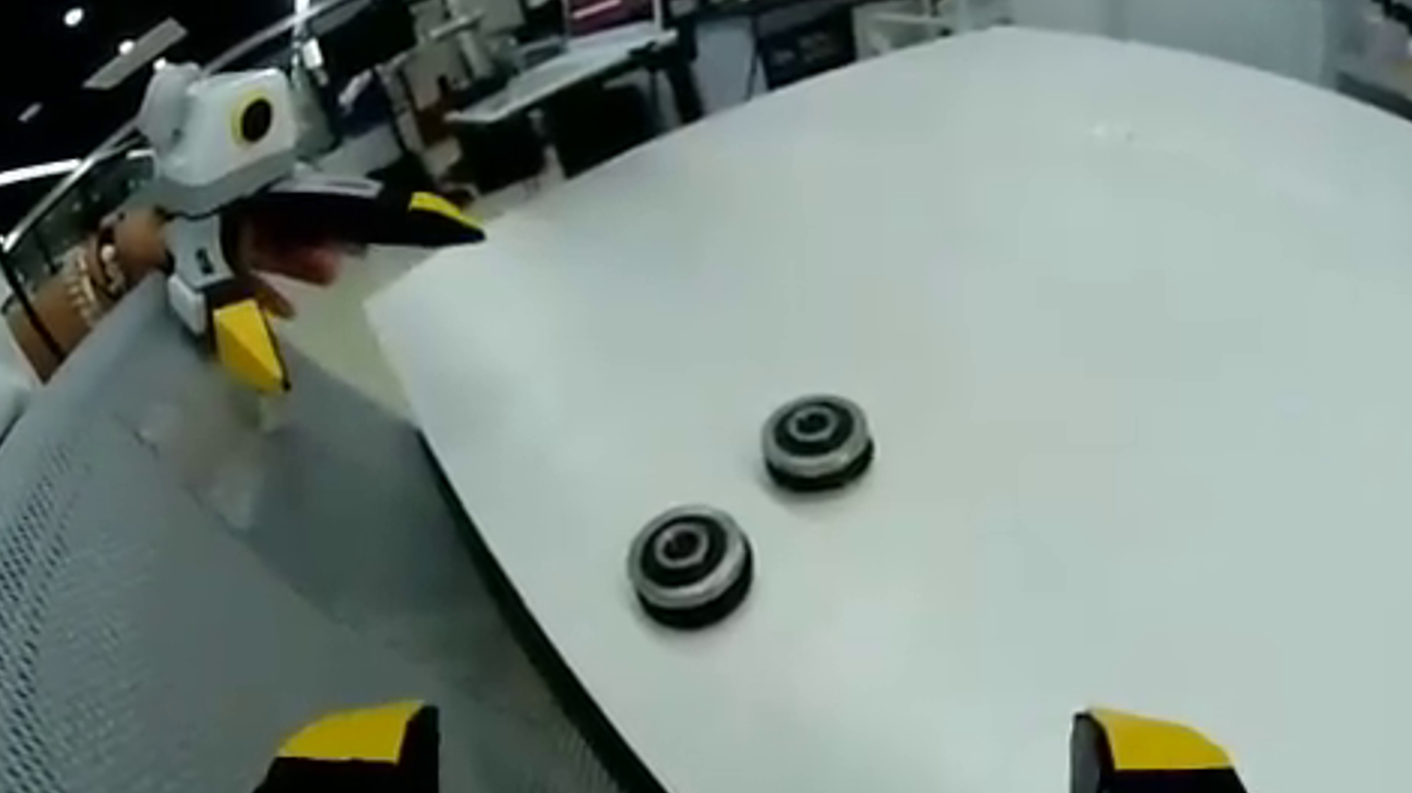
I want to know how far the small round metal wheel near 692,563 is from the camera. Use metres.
0.206 m.
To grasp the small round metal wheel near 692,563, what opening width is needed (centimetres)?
4.3 cm.
